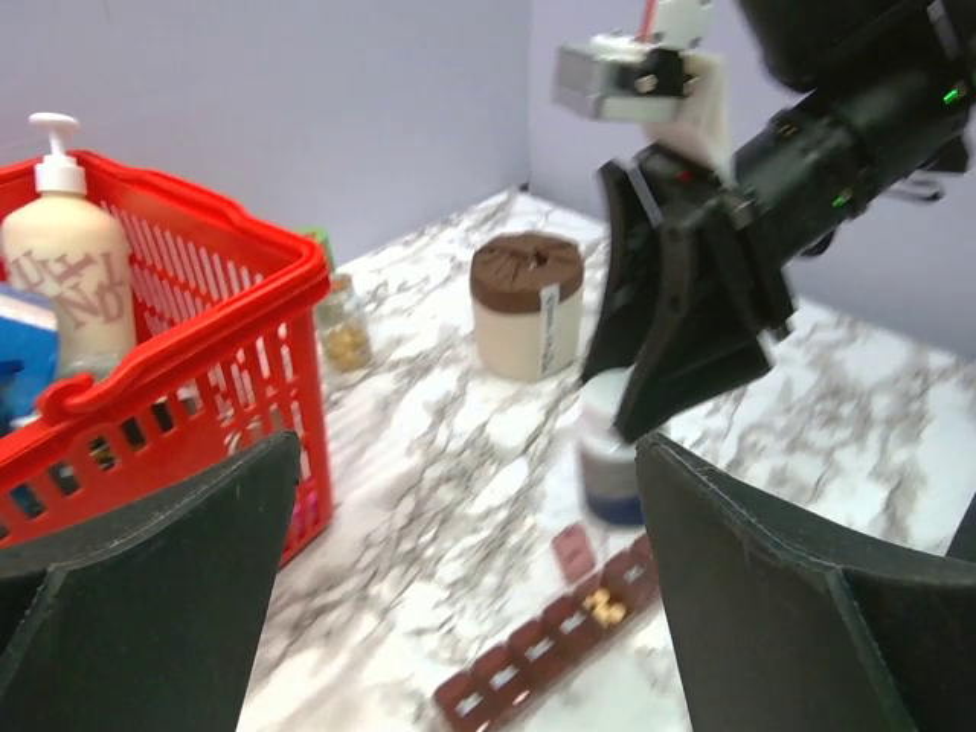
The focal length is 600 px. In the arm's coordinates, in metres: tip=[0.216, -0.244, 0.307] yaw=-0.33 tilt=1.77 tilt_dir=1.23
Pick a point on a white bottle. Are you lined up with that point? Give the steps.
White bottle: at (66, 247)
Going straight down, the gripper lands: below the image
Offset right in the image ≈ -0.302 m
Offset up in the image ≈ 0.280 m
Image right, in the arm's axes = (cos(yaw), sin(yaw)) = (cos(-0.33), sin(-0.33)) = (0.946, -0.324)
Image up, in the arm's axes = (-sin(yaw), cos(yaw)) = (0.324, 0.946)
Move = offset right * image right + offset up * image up = -0.302 * (0.946, -0.324) + 0.280 * (0.324, 0.946) = (-0.195, 0.363) m
Target = tip + move = (0.216, -0.244) + (-0.195, 0.363) = (0.021, 0.119) m
Distance to move = sqrt((-0.195)^2 + 0.363^2) = 0.412 m
Lined up (within 0.02 m)? 0.412 >= 0.02, so no
